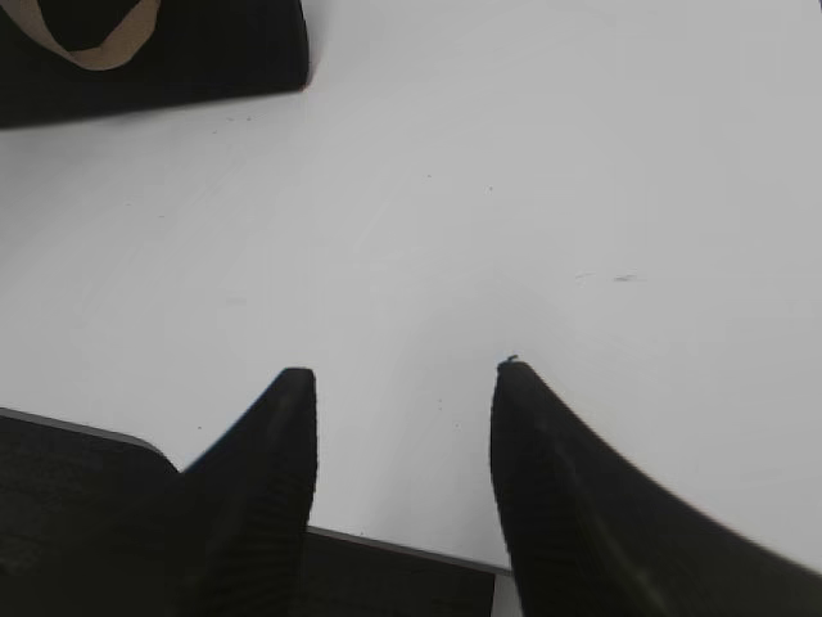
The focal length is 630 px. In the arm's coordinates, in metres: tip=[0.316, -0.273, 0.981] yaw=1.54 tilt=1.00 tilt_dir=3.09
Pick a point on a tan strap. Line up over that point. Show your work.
Tan strap: at (135, 28)
Spot straight below the gripper: (383, 589)
Gap right in the picture ≈ -0.164 m
Gap up in the picture ≈ 0.319 m
Picture right, in the arm's axes = (cos(yaw), sin(yaw)) = (cos(1.54), sin(1.54)) = (0.031, 1.000)
Picture up, in the arm's axes = (-sin(yaw), cos(yaw)) = (-1.000, 0.031)
Move = gap right * picture right + gap up * picture up = -0.164 * (0.031, 1.000) + 0.319 * (-1.000, 0.031) = (-0.324, -0.154) m
New position = tip + move = (0.316, -0.273) + (-0.324, -0.154) = (-0.008, -0.427) m
Distance to move = sqrt((-0.324)^2 + (-0.154)^2) = 0.359 m
Lined up before the move (within 0.02 m)? 0.359 >= 0.02, so no
